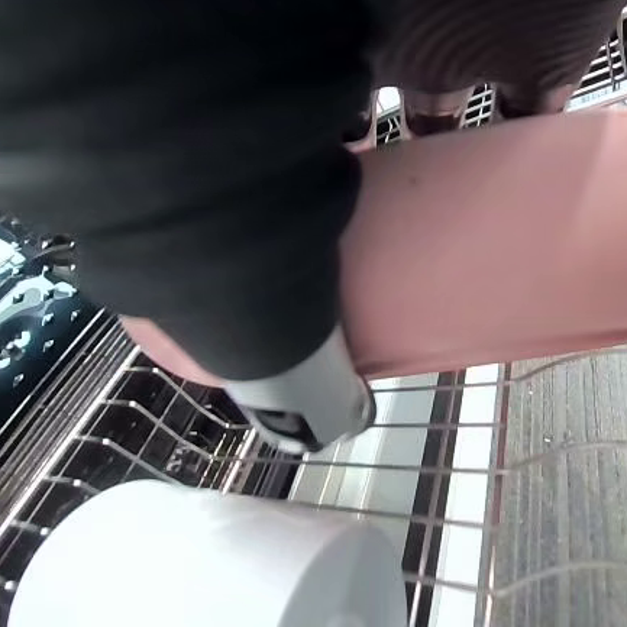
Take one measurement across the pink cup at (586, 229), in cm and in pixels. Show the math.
Actual span ≈ 4.7 cm
Endpoints: (571, 116), (603, 346)
Span in the image = sqrt((603 - 571)^2 + (346 - 116)^2) = 232 px
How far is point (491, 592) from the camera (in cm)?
19.5
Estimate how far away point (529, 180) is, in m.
0.080
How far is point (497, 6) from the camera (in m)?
0.063
